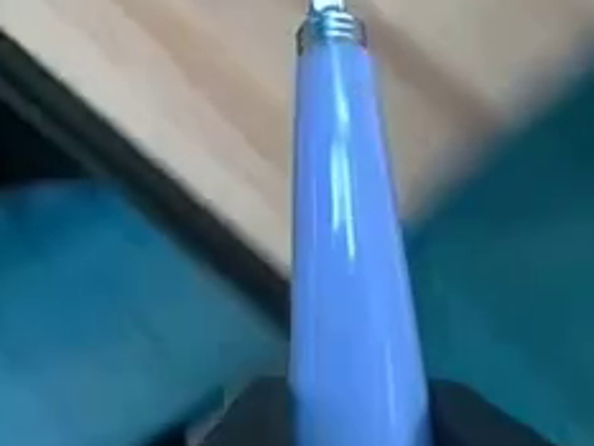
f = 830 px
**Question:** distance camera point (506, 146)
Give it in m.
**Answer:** About 0.285 m

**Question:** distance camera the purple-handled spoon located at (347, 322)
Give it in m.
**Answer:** About 0.102 m

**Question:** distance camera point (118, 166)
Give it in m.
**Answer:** About 0.334 m

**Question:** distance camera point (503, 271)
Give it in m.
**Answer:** About 0.282 m

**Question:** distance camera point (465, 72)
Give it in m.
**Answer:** About 0.286 m

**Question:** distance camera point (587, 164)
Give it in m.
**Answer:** About 0.275 m

